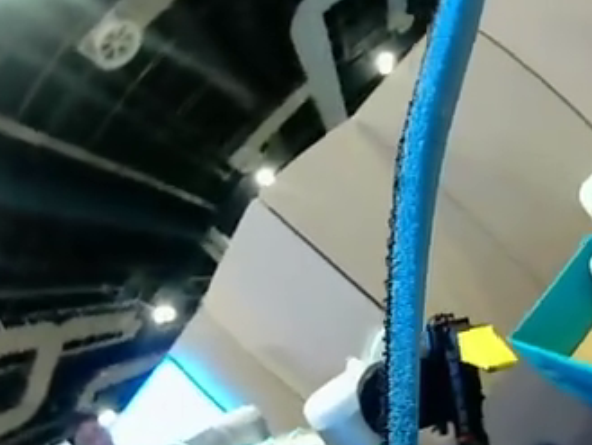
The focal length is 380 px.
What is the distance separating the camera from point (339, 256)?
1721 millimetres

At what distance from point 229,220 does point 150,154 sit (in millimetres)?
2051

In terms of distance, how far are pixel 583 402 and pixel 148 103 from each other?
4.581 meters

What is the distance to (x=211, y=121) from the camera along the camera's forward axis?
16.173ft

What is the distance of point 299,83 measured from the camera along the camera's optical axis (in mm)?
5516

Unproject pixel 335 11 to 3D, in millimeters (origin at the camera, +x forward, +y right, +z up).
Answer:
(4640, 306, 2907)

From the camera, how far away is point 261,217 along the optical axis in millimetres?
1835

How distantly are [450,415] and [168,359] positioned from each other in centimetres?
210.7

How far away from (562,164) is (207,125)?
432.9 cm

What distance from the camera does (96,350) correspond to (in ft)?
18.295

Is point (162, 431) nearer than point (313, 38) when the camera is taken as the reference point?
Yes

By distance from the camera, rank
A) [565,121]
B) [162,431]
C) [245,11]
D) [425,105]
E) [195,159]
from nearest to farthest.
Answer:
[425,105]
[565,121]
[162,431]
[245,11]
[195,159]

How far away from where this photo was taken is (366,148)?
193.3cm

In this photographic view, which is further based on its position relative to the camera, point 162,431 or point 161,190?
point 161,190

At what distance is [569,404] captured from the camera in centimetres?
47.7

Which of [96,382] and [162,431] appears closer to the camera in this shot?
[162,431]

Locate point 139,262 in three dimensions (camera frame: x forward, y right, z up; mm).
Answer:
(5611, -2487, -471)

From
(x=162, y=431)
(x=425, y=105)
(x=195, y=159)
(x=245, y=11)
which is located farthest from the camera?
(x=195, y=159)

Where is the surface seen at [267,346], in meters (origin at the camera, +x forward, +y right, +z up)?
(2.002, -0.174, -0.662)

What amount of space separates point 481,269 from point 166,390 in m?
1.875

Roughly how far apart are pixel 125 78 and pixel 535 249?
409.3 centimetres

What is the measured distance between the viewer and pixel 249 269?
1942 millimetres

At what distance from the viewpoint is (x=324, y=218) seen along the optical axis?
70.43 inches
